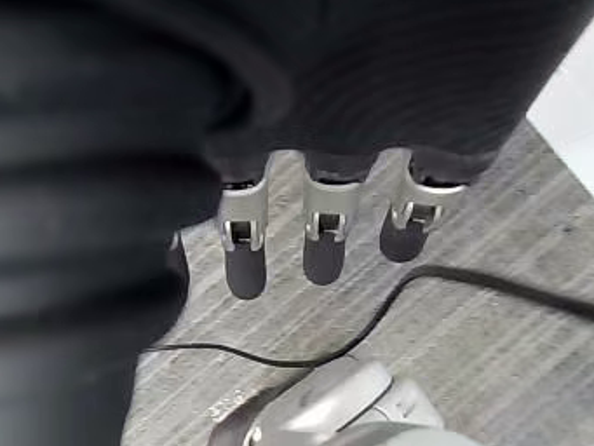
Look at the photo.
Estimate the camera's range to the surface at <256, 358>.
Looks like 62.1 cm.
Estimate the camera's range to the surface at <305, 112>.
Looks like 9.2 cm.
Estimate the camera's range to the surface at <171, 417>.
Looks like 59.3 cm.
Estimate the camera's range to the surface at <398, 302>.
Looks like 65.6 cm.
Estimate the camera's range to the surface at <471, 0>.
Looks like 7.8 cm.
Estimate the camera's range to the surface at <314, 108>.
Looks like 9.2 cm.
